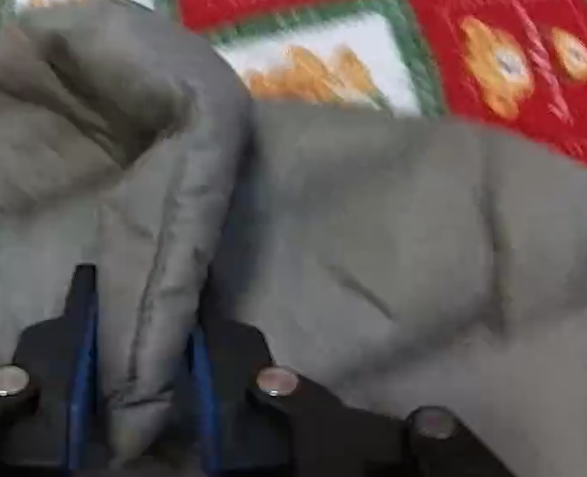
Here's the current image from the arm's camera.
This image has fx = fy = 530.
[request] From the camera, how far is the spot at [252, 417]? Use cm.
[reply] Maybe 8.3 centimetres.
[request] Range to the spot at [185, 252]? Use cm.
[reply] It's about 11.0 centimetres away.
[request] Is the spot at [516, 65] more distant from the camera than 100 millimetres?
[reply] yes
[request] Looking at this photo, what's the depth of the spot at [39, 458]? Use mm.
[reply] I'd estimate 66 millimetres.
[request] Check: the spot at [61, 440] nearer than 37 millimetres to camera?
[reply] no
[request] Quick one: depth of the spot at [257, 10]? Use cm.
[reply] Close to 19.6 centimetres.
